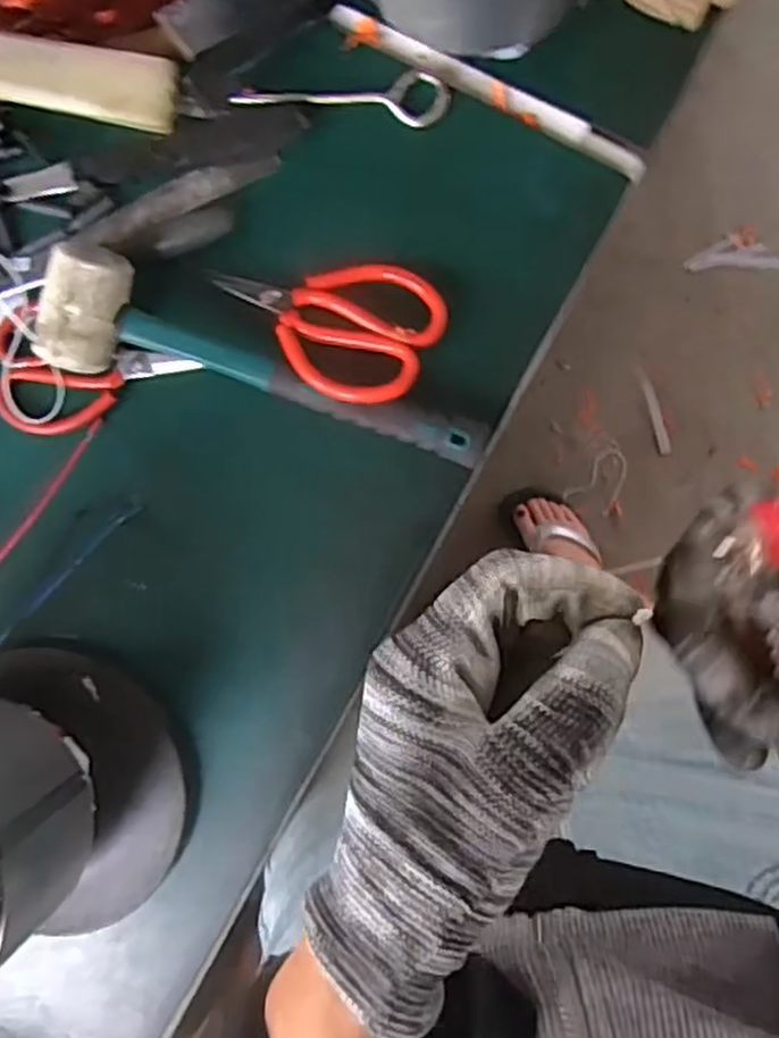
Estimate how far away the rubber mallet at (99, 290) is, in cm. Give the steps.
Edge pixels: (36, 320), (486, 431)
Physical size parallel to the image plane ~ 28.7 cm
Size in pixels = sqrt((486 - 36)**2 + (431 - 320)**2) = 463 px
Focal length ~ 820 px
Distance = focal length * physical size / size in pixels = 820 * 28.7 / 463 = 50.8 cm
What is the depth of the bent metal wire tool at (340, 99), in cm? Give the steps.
Edge pixels: (244, 89), (445, 114)
Physical size parallel to the image plane ~ 12.7 cm
Size in pixels = sqrt((445 - 244)**2 + (114 - 89)**2) = 203 px
Distance = focal length * physical size / size in pixels = 820 * 12.7 / 203 = 51.3 cm
